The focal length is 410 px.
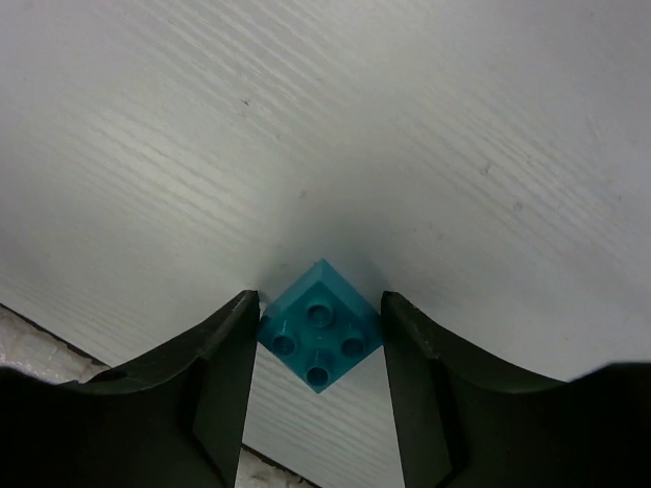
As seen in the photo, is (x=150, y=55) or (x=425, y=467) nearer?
(x=425, y=467)

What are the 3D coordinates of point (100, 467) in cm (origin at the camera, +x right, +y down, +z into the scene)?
(-2.9, 2.9, 5.2)

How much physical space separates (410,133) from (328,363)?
0.079 metres

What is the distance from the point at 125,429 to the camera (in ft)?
0.171

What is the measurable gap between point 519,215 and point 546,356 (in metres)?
0.056

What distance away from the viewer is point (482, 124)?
0.128m

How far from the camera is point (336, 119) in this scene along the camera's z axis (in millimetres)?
130

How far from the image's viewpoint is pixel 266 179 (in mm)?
137

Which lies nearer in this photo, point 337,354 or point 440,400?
point 440,400

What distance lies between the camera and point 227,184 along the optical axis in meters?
0.138

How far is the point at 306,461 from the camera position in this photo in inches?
6.93

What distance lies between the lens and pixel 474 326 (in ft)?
0.492

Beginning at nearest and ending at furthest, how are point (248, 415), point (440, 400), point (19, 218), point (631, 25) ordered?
point (440, 400) → point (631, 25) → point (19, 218) → point (248, 415)

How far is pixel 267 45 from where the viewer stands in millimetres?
124

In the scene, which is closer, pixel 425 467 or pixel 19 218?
pixel 425 467

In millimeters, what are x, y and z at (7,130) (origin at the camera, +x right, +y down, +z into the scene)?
(-108, -39, 137)

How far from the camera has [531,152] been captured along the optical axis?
0.425 feet

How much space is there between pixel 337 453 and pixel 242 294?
0.276 ft

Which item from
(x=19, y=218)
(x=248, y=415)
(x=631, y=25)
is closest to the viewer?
(x=631, y=25)

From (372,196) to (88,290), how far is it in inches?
4.45

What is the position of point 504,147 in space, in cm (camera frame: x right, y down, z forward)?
(5.6, -3.0, 12.9)

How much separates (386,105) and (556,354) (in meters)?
0.109

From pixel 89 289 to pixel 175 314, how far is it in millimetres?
34
